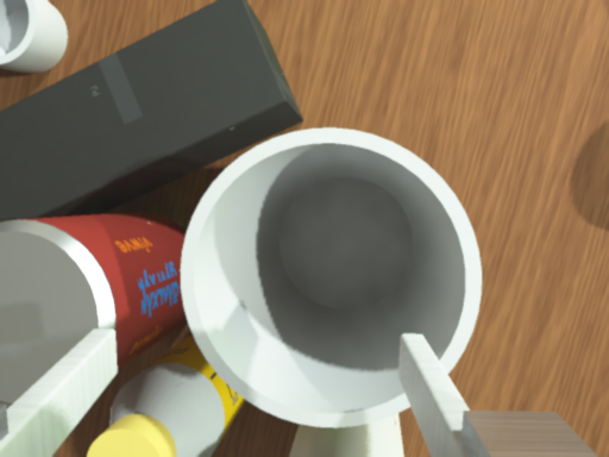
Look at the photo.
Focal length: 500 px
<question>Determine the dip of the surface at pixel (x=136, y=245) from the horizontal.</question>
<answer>About 90°.</answer>
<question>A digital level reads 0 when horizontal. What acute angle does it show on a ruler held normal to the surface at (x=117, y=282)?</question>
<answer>About 0°.</answer>
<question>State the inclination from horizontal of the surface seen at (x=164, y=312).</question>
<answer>About 90°.</answer>
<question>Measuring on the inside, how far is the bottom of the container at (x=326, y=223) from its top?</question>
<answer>About 12.3 centimeters.</answer>
